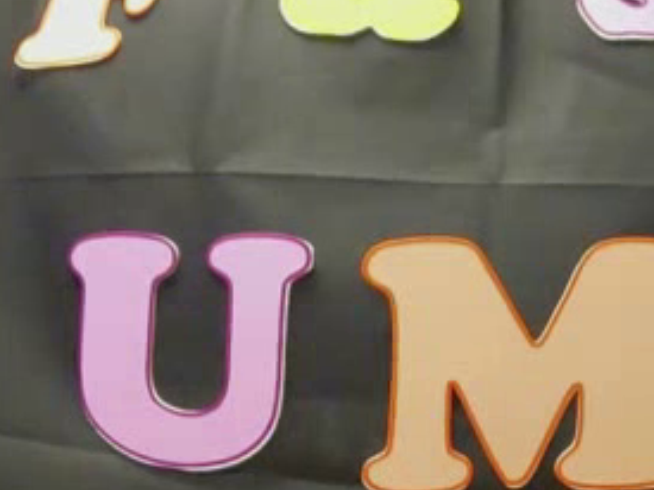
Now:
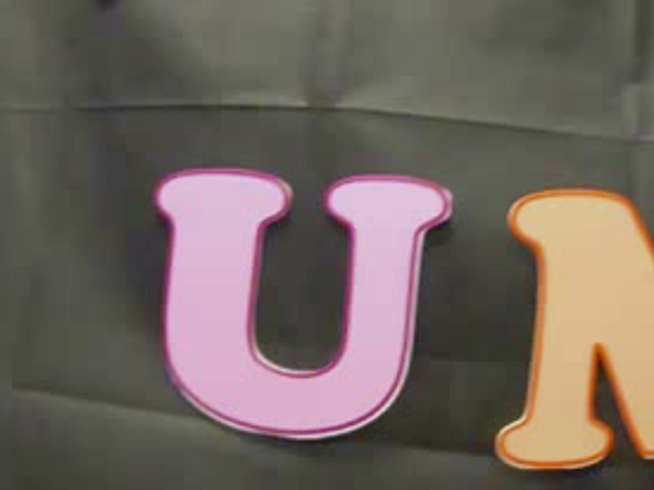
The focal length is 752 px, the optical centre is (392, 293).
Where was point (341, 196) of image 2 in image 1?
[220, 253]
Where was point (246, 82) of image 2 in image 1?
[141, 151]
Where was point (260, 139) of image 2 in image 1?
[153, 203]
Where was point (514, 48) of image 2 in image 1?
[381, 103]
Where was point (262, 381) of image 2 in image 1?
[160, 420]
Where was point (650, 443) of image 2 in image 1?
[512, 473]
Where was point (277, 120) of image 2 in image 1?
[167, 185]
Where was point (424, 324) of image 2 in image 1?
[294, 367]
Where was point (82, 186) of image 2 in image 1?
[10, 249]
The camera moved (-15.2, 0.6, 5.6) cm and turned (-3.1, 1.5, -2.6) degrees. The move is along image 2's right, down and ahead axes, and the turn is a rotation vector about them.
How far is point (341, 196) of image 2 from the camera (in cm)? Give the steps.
Match in image 1: (220, 253)
Lens distortion: too large to triangulate
Estimated depth ≈ 73.7 cm
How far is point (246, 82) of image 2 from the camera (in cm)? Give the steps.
Match in image 1: (141, 151)
Lens distortion: too large to triangulate
Estimated depth ≈ 78.6 cm
